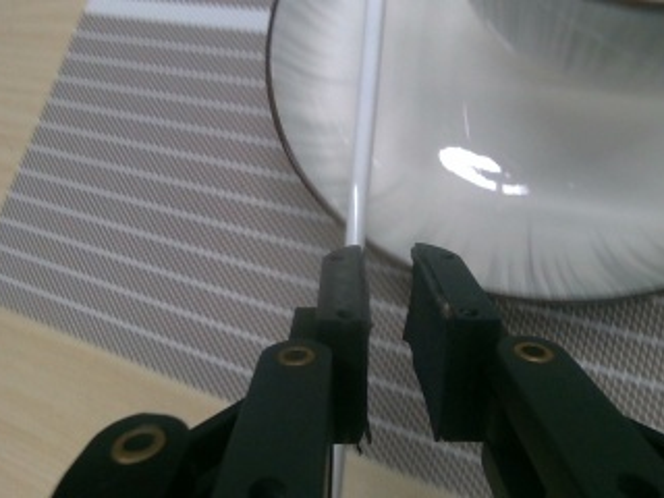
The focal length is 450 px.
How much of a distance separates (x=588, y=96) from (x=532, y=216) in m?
0.046

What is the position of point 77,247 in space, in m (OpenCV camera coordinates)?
(-0.114, -0.001, 0.206)

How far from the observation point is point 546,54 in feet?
0.503

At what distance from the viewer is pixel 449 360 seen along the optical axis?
7.2 cm

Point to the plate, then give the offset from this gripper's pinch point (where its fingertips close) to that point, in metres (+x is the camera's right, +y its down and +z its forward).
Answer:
(571, 208), offset (0.064, -0.019, 0.029)

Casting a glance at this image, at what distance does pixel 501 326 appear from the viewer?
7.1 centimetres

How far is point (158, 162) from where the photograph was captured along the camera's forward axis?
203mm

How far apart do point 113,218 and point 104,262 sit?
0.065 ft

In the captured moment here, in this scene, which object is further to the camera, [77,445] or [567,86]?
[77,445]

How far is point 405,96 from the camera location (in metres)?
0.168

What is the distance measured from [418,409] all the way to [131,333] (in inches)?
4.70

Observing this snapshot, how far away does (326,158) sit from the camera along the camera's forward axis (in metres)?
0.154

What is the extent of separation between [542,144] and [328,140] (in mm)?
73

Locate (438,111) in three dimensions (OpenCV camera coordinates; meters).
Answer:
(0.039, -0.051, 0.164)

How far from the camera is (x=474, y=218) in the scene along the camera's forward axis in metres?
0.147

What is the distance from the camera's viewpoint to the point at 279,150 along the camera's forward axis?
0.187m

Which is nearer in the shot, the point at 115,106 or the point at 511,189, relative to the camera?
the point at 511,189
